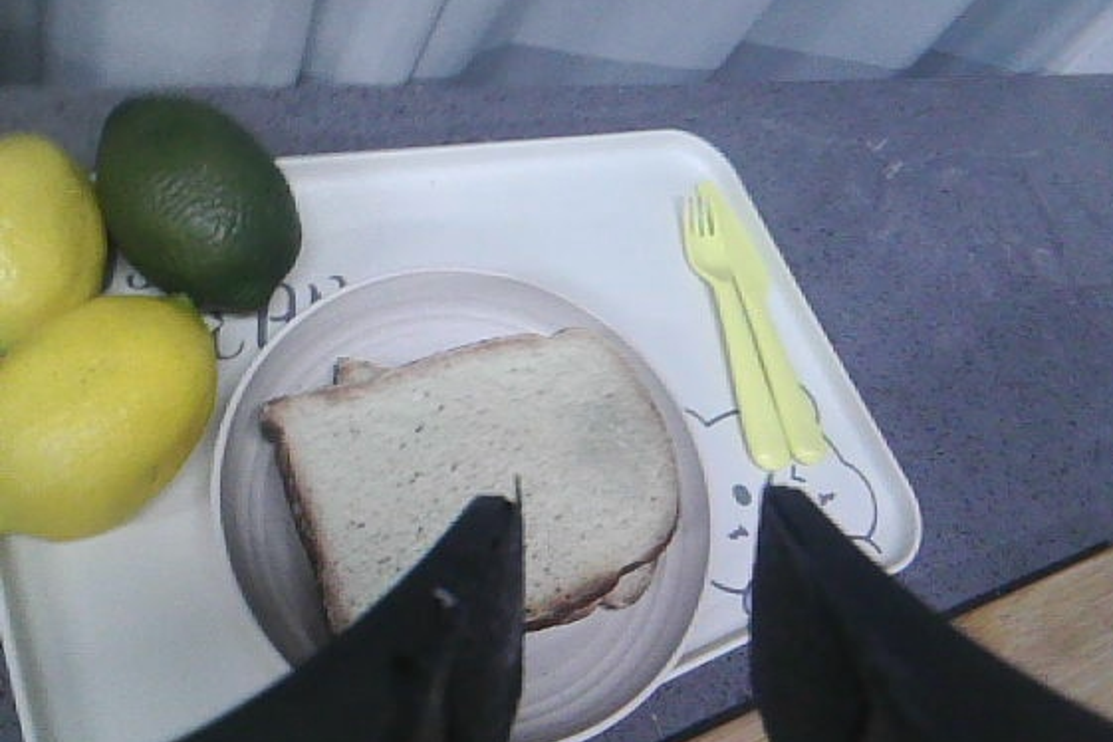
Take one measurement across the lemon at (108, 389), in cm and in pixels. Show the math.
True size ≈ 7.3 cm
Edge pixels: (108, 296), (108, 528)
Apparent size = 528 - 296 = 232 px
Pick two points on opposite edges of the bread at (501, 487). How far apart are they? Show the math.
True size ≈ 13.6 cm
Edge pixels: (301, 533), (670, 449)
Apparent size = sqrt((670 - 301)^2 + (533 - 449)^2) = 378 px
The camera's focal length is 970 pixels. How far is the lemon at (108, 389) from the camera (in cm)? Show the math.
Distance = focal length * true size / apparent size = 970 * 7.3 / 232 = 30.5 cm
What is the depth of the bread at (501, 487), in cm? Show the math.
Distance = focal length * true size / apparent size = 970 * 13.6 / 378 = 34.9 cm
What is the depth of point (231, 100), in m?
0.44
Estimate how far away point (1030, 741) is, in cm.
6.6
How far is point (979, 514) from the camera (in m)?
0.52
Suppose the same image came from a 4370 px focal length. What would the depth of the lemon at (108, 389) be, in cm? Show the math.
Distance = focal length * true size / apparent size = 4370 * 7.3 / 232 = 137.5 cm
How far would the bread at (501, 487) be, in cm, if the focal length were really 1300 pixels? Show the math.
Distance = focal length * true size / apparent size = 1300 * 13.6 / 378 = 46.8 cm
